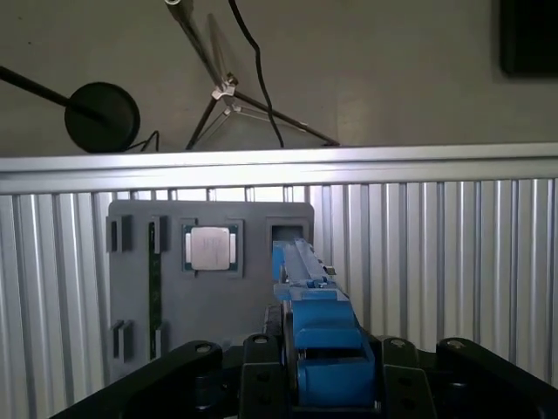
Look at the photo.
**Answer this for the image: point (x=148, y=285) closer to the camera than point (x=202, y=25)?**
yes

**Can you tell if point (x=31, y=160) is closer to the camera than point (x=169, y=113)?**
yes

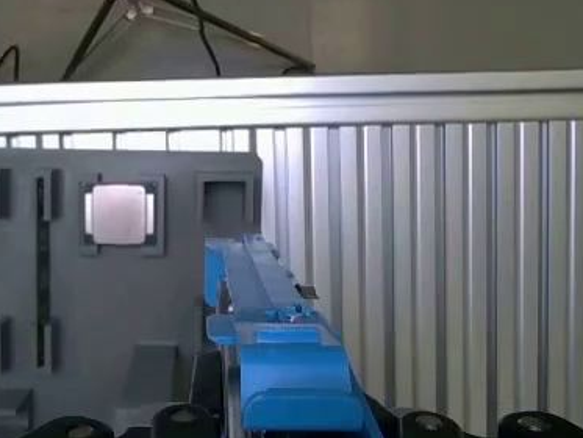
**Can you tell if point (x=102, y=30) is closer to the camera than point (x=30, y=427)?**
no

